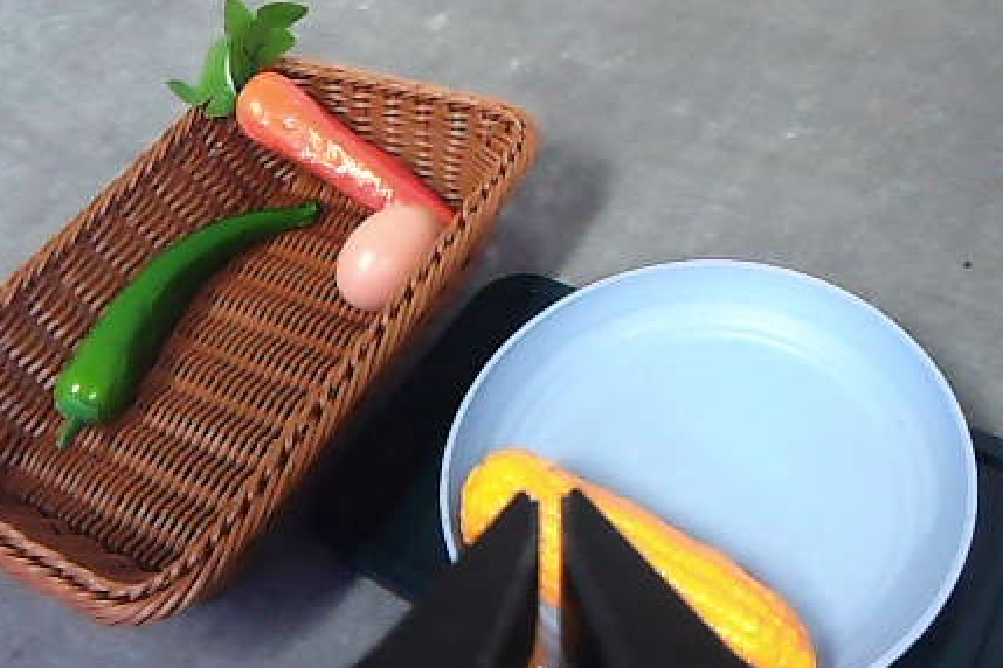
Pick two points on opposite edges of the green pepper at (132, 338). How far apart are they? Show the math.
True size ≈ 14.1 cm
Edges: (59, 411), (264, 209)
Size in pixels = √((264 - 59)² + (411 - 209)²) = 288 px
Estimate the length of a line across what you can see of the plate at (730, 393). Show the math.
True size ≈ 19.6 cm
Edges: (493, 357), (964, 557)
Size in pixels = √((964 - 493)² + (557 - 357)²) = 512 px
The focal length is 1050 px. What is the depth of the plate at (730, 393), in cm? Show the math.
Distance from the camera = focal length · true size / size in pixels = 1050 · 19.6 / 512 = 40.2 cm
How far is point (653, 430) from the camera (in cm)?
43.9
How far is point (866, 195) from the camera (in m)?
0.526
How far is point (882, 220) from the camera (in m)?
0.513
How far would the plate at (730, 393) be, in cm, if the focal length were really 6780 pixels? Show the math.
Distance from the camera = focal length · true size / size in pixels = 6780 · 19.6 / 512 = 259.5 cm
